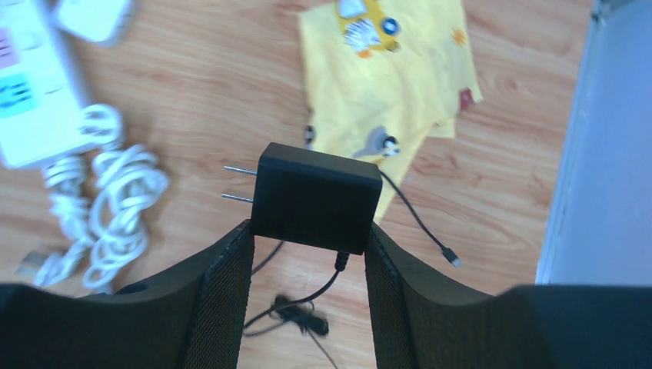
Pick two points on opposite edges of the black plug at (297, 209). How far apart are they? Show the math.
True span ≈ 3.8 cm
Endpoints: (291, 241), (310, 151)
Span in pixels = √((310 − 291)² + (241 − 151)²) = 92 px
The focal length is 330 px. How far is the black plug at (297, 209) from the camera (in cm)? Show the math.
Distance from the camera = focal length × true span / span in pixels = 330 × 3.8 / 92 = 13.6 cm
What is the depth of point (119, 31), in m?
0.327
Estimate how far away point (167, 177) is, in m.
0.339
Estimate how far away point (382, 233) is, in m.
0.125
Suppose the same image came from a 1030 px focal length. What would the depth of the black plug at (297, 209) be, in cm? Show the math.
Distance from the camera = focal length × true span / span in pixels = 1030 × 3.8 / 92 = 42.5 cm
